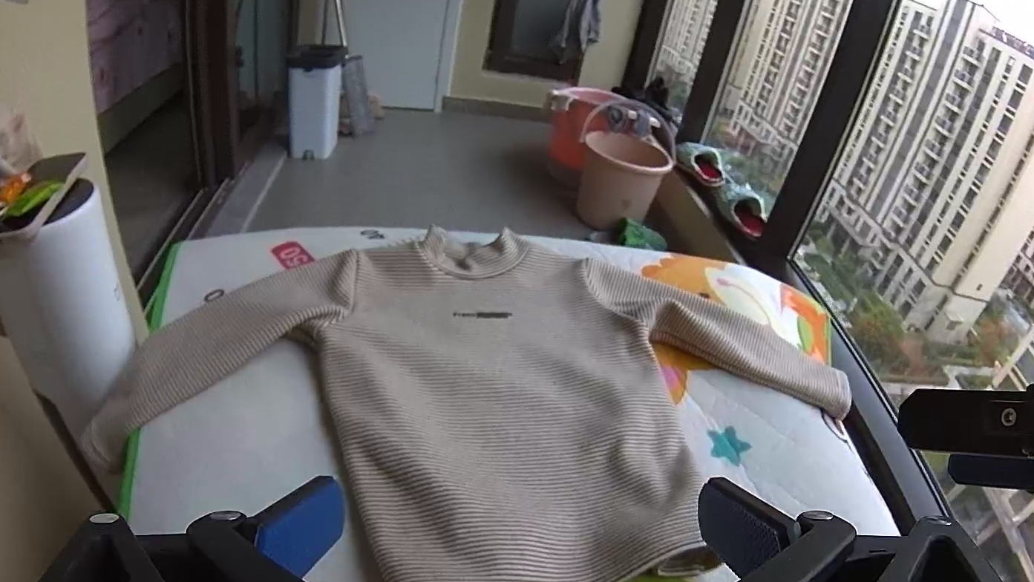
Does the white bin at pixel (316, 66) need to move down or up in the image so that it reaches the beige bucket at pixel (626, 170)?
Down
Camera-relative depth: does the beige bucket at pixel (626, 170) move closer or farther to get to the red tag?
Closer
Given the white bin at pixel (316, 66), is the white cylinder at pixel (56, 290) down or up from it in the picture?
Down
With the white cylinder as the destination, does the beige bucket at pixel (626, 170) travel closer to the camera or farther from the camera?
Closer
